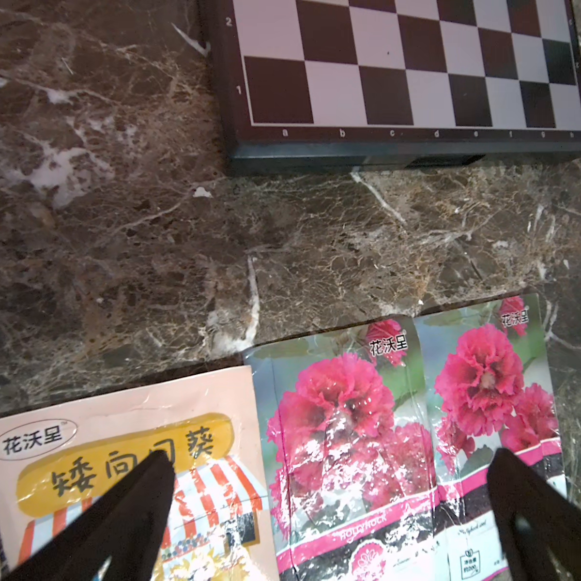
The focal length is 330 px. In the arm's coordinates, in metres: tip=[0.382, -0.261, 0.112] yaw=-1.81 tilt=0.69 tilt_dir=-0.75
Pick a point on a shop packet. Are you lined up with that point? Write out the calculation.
Shop packet: at (60, 452)
Where the gripper would land, going straight down: (266, 400)
Offset right in the picture ≈ -0.091 m
Offset up in the picture ≈ -0.015 m
Picture right, in the arm's axes = (cos(yaw), sin(yaw)) = (cos(-1.81), sin(-1.81)) = (-0.237, -0.972)
Picture up, in the arm's axes = (-sin(yaw), cos(yaw)) = (0.972, -0.237)
Move = offset right * picture right + offset up * picture up = -0.091 * (-0.237, -0.972) + (-0.015) * (0.972, -0.237) = (0.007, 0.092) m
New position = tip + move = (0.382, -0.261) + (0.007, 0.092) = (0.389, -0.169) m
Distance to move = sqrt(0.007^2 + 0.092^2) = 0.092 m
Lined up (within 0.02 m)? 0.092 >= 0.02, so no
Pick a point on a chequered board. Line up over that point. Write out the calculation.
Chequered board: at (344, 63)
Where the gripper would land, going straight down: (266, 400)
Offset right in the picture ≈ 0.032 m
Offset up in the picture ≈ 0.172 m
Picture right, in the arm's axes = (cos(yaw), sin(yaw)) = (cos(-1.81), sin(-1.81)) = (-0.237, -0.972)
Picture up, in the arm's axes = (-sin(yaw), cos(yaw)) = (0.972, -0.237)
Move = offset right * picture right + offset up * picture up = 0.032 * (-0.237, -0.972) + 0.172 * (0.972, -0.237) = (0.160, -0.072) m
New position = tip + move = (0.382, -0.261) + (0.160, -0.072) = (0.542, -0.333) m
Distance to move = sqrt(0.160^2 + (-0.072)^2) = 0.175 m
Already lined up (within 0.02 m)? 0.175 >= 0.02, so no
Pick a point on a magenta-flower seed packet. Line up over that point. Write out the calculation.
Magenta-flower seed packet: at (341, 398)
Where the gripper would land, going straight down: (266, 400)
Offset right in the picture ≈ 0.044 m
Offset up in the picture ≈ -0.002 m
Picture right, in the arm's axes = (cos(yaw), sin(yaw)) = (cos(-1.81), sin(-1.81)) = (-0.237, -0.972)
Picture up, in the arm's axes = (-sin(yaw), cos(yaw)) = (0.972, -0.237)
Move = offset right * picture right + offset up * picture up = 0.044 * (-0.237, -0.972) + (-0.002) * (0.972, -0.237) = (-0.012, -0.042) m
New position = tip + move = (0.382, -0.261) + (-0.012, -0.042) = (0.370, -0.303) m
Distance to move = sqrt((-0.012)^2 + (-0.042)^2) = 0.044 m
Already lined up (within 0.02 m)? 0.044 >= 0.02, so no
